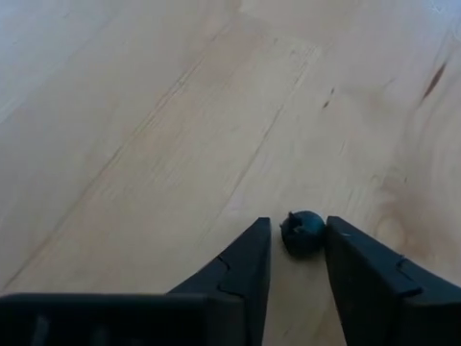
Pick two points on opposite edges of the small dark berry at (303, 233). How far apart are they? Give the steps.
Physical size ~ 1.6 cm
Endpoints: (303, 210), (303, 259)
Size in pixels = 259 - 210 = 49 px
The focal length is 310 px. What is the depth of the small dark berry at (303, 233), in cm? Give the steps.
Distance from the camera = focal length * physical size / size in pixels = 310 * 1.6 / 49 = 10.1 cm
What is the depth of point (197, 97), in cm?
12.4
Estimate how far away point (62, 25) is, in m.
0.133
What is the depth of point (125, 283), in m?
0.098
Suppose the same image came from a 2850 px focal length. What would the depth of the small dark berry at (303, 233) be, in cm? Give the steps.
Distance from the camera = focal length * physical size / size in pixels = 2850 * 1.6 / 49 = 93.1 cm
